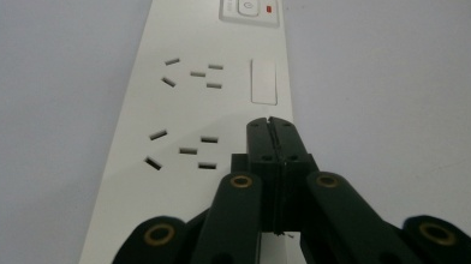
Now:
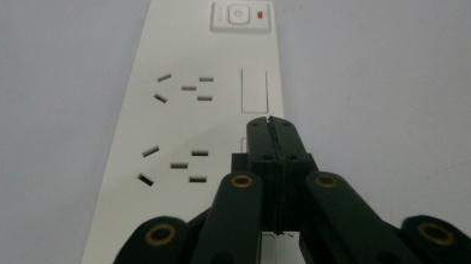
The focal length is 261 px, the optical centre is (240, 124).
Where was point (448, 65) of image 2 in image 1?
[437, 75]
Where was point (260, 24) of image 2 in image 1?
[269, 18]
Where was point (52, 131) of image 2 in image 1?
[44, 109]
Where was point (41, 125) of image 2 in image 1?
[31, 102]
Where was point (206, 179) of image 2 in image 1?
[215, 166]
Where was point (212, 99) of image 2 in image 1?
[221, 86]
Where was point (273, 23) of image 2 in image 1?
[281, 18]
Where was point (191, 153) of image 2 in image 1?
[201, 139]
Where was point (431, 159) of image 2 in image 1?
[422, 160]
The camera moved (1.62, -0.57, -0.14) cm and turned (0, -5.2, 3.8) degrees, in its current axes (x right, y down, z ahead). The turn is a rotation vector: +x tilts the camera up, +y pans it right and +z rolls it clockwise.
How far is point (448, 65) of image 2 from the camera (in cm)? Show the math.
Match in image 1: (437, 75)
Lens distortion: small
With the camera's turn undone = (437, 75) rotated by (0, 5.2, -3.8) degrees = (473, 56)
Shift in x = 473 - 448 = 25 px
Pixels from centre = 473 - 240 = 233 px
Depth = (focal length * move right - pixels from centre * move ahead) / shift = (261 * 1.62 - 233 * (-0.14)) / 25 = (422.82 - (-32.62)) / 25 = 455.44 / 25 = 18.2 cm
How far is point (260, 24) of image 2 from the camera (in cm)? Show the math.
Match in image 1: (269, 18)
Lens distortion: small
With the camera's turn undone = (269, 18) rotated by (0, 5.2, -3.8) degrees = (286, 14)
Shift in x = 286 - 260 = 26 px
Pixels from centre = 286 - 240 = 46 px
Depth = (focal length * move right - pixels from centre * move ahead) / shift = (261 * 1.62 - 46 * (-0.14)) / 26 = (422.82 - (-6.44)) / 26 = 429.26 / 26 = 16.5 cm
